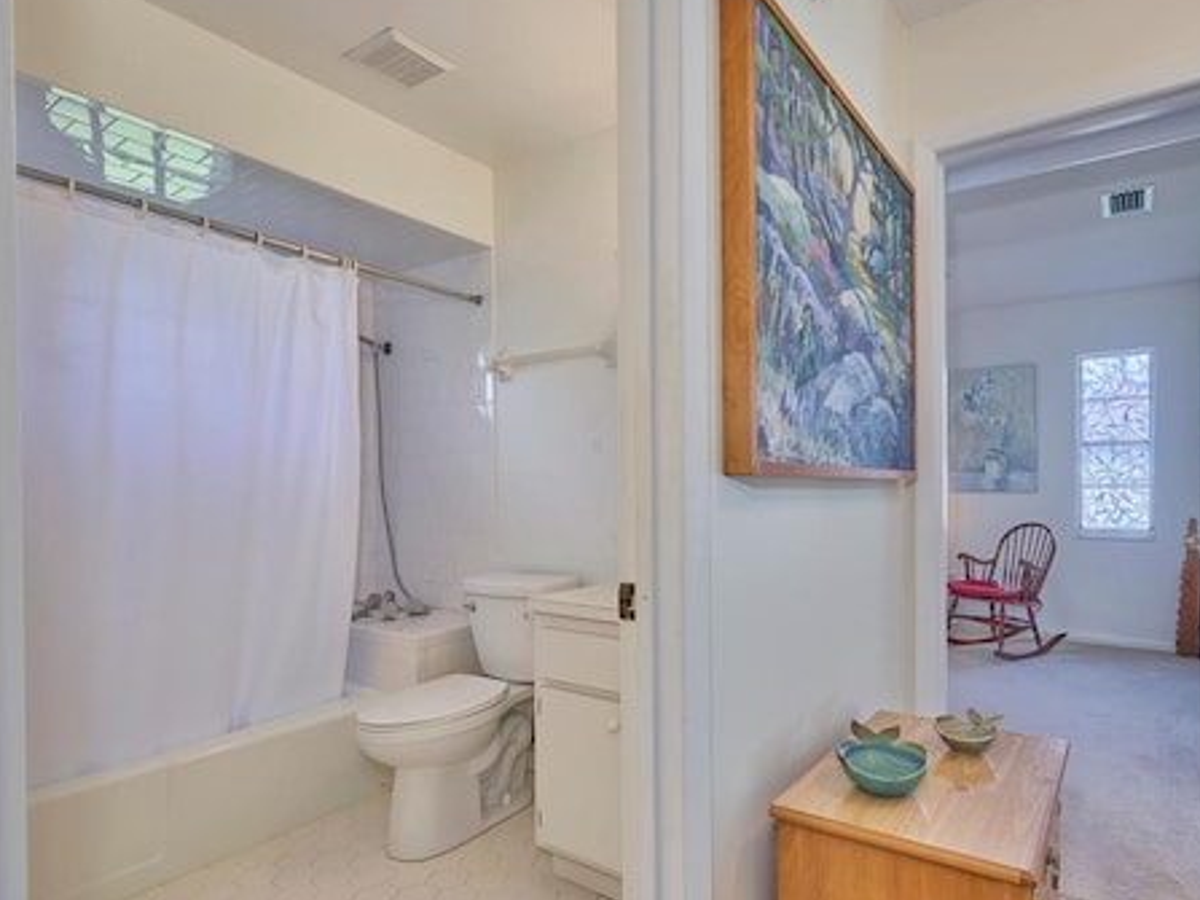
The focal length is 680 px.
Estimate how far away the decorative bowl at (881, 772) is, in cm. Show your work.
Edge pixels: (837, 758), (928, 760)
Actual size: about 17.3 cm
Size in the image = sqrt((928 - 837)^2 + (760 - 758)^2) = 91 px
Distance from the camera = focal length * actual size / size in the image = 680 * 17.3 / 91 = 129.3 cm
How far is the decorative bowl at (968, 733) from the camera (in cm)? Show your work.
Edge pixels: (934, 728), (999, 728)
Actual size: about 13.5 cm
Size in the image = 999 - 934 = 65 px
Distance from the camera = focal length * actual size / size in the image = 680 * 13.5 / 65 = 141.2 cm
